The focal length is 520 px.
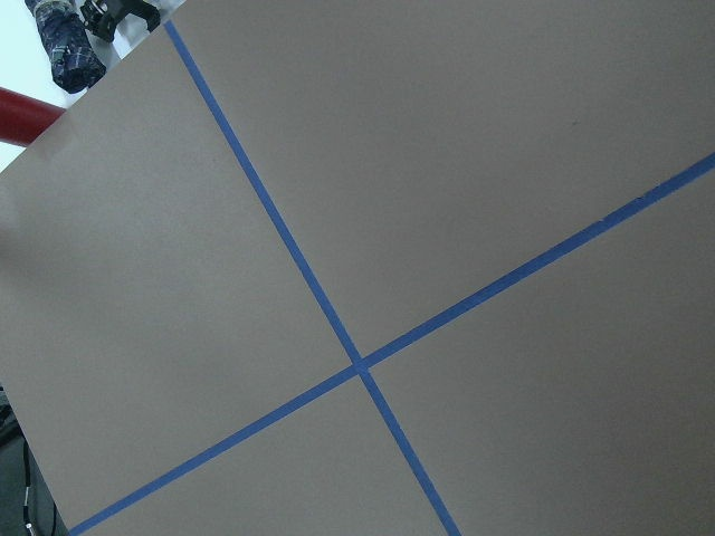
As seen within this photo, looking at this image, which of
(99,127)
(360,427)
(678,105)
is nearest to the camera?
(678,105)

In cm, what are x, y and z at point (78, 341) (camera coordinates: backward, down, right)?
(-57.6, 7.8, -31.0)

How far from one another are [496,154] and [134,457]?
1.567 ft

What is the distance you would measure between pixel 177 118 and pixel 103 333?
244 mm

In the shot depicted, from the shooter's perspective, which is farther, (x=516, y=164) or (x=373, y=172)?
(x=373, y=172)

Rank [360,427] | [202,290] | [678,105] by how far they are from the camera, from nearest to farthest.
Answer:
[678,105]
[360,427]
[202,290]

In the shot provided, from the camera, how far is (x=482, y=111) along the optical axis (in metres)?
0.436

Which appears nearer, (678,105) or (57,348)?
(678,105)

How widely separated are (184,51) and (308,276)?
0.265 m

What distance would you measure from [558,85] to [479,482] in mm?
335

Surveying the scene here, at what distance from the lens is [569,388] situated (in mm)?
418

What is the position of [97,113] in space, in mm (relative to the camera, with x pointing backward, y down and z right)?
(-564, -172, -283)

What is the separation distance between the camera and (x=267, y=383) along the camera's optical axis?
503 millimetres

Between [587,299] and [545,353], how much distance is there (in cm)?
5.4

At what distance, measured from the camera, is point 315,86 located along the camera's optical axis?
483 mm

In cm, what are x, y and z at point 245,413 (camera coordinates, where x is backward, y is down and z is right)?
(-51.1, 14.0, -11.1)

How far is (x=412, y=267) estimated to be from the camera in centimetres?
45.7

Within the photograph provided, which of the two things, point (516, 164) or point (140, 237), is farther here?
point (140, 237)

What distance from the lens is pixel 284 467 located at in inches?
19.65

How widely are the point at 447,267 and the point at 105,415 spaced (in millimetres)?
406

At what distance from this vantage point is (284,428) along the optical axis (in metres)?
0.498

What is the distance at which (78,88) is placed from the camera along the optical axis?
0.664 meters

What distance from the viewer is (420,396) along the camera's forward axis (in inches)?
17.95
